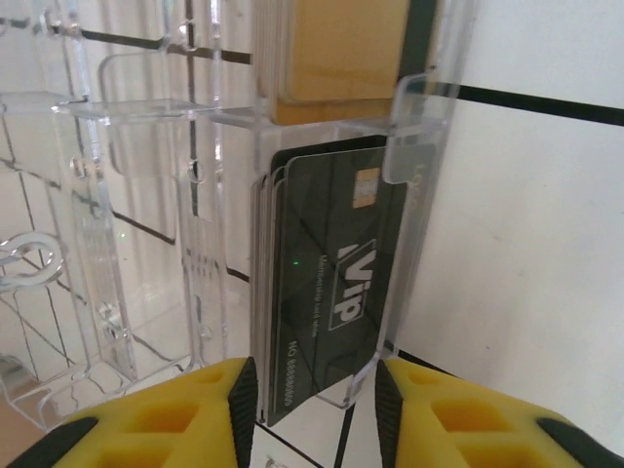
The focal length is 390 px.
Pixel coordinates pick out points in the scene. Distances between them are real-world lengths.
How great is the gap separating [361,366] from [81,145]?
21.0 centimetres

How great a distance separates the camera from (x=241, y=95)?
0.15 metres

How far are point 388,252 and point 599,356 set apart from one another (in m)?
0.07

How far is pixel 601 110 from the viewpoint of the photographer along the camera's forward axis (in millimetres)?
95

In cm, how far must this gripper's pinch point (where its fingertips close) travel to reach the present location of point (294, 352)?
2.3

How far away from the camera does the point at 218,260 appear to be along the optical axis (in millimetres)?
198

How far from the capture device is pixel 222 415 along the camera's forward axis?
0.07 meters

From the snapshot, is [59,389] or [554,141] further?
[59,389]

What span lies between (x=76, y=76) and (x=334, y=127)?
0.627ft

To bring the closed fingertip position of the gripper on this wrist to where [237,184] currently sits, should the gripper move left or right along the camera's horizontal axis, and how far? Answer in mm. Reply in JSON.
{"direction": "left", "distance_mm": 34}

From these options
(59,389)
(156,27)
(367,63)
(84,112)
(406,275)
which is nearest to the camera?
(367,63)

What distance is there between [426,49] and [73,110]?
0.21 meters

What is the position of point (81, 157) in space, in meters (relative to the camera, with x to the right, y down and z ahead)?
(-0.142, -0.049, 0.238)

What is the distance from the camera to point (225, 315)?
0.21 m

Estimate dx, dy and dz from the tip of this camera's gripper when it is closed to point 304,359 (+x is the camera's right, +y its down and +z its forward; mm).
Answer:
(-3, 4, 27)

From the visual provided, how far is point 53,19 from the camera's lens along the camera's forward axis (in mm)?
207

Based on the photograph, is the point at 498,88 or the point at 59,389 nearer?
the point at 498,88

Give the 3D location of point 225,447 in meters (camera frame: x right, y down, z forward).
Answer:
(-0.015, 0.038, 0.068)

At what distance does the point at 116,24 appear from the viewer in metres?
0.18

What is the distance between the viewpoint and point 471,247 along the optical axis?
4.90 inches

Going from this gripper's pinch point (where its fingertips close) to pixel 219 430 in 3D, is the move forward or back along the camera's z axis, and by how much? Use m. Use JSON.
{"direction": "back", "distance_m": 0.029}

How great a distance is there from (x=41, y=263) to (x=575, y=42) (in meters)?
0.40

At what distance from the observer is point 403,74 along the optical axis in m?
0.10

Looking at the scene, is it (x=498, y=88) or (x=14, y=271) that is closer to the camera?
(x=498, y=88)

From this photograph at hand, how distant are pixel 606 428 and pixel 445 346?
5.2cm

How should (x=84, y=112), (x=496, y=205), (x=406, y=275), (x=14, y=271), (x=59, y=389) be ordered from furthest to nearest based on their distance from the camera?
(x=59, y=389) → (x=14, y=271) → (x=84, y=112) → (x=406, y=275) → (x=496, y=205)

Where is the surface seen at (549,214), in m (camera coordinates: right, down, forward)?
(0.068, -0.006, 0.109)
